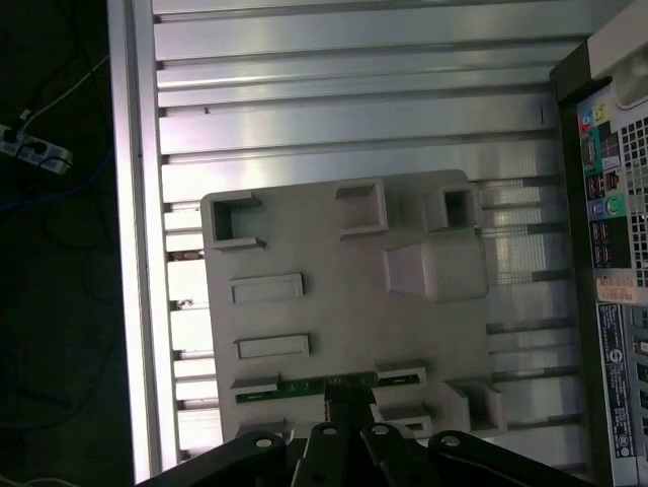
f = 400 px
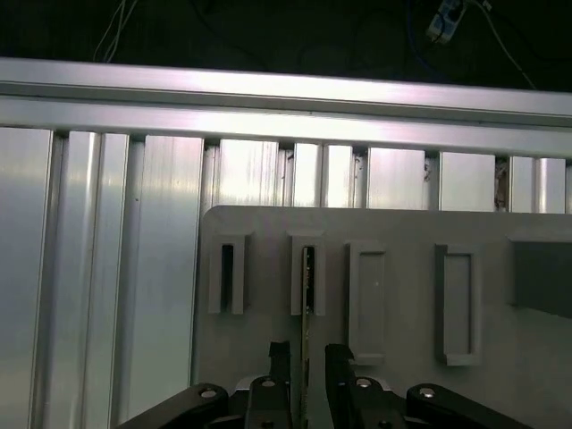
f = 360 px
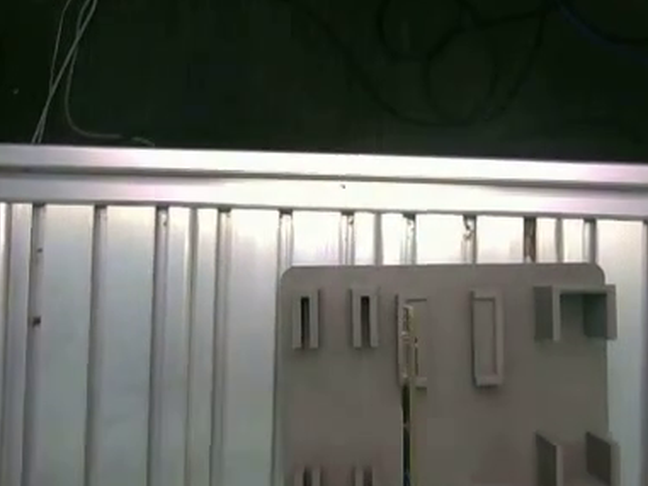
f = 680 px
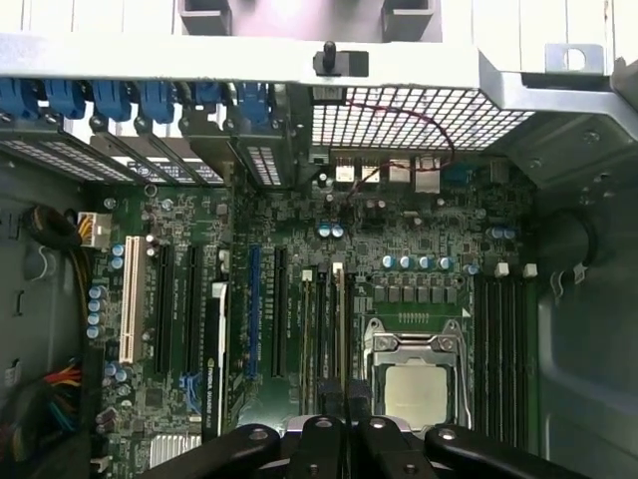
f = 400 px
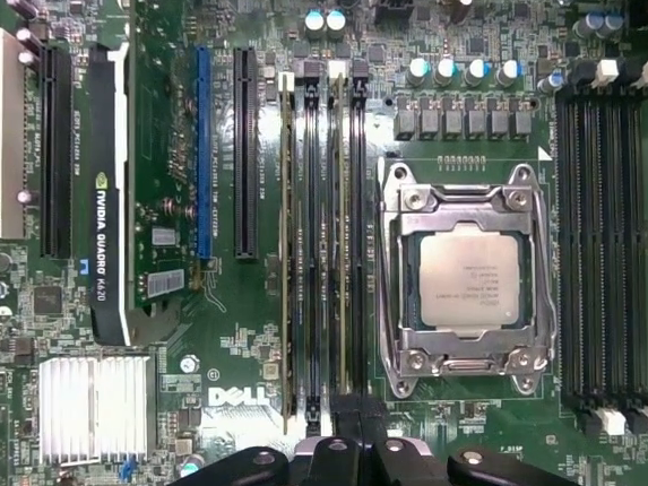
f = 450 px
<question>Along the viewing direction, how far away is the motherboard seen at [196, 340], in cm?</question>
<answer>Approximately 19.5 centimeters</answer>
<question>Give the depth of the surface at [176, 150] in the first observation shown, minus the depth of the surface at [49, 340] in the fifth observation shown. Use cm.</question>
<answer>13.5 centimeters</answer>
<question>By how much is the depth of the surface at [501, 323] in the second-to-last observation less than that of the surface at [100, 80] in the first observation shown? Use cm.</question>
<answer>88.0 centimeters</answer>
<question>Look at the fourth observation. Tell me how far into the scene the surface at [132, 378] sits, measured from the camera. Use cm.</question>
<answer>Approximately 27.5 centimeters</answer>
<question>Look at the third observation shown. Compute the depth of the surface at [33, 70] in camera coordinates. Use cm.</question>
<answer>Approximately 131.5 centimeters</answer>
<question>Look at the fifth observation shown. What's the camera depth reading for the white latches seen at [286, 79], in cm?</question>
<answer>Approximately 17.8 centimeters</answer>
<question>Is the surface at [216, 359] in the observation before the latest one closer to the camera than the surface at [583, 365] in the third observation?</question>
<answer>Yes</answer>
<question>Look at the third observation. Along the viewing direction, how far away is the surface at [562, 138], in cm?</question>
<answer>Approximately 126.8 centimeters</answer>
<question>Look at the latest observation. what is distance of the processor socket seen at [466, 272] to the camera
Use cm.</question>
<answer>Approximately 19.1 centimeters</answer>
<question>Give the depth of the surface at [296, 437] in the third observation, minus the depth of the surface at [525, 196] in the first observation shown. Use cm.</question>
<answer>9.2 centimeters</answer>
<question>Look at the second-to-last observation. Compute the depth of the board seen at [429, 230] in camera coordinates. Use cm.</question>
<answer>Approximately 28.8 centimeters</answer>
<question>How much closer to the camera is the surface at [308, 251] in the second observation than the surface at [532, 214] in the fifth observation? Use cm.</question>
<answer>3.9 centimeters</answer>
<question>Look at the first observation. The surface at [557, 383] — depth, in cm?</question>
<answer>Approximately 32.7 centimeters</answer>
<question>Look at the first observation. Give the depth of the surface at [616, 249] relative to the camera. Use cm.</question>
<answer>Approximately 28.9 centimeters</answer>
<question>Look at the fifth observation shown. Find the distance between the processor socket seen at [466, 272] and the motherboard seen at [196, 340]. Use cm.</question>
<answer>Approximately 12.0 centimeters</answer>
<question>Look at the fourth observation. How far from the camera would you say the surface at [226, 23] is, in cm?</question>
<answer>Approximately 30.4 centimeters</answer>
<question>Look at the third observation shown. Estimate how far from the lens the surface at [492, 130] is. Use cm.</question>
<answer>Approximately 127.4 centimeters</answer>
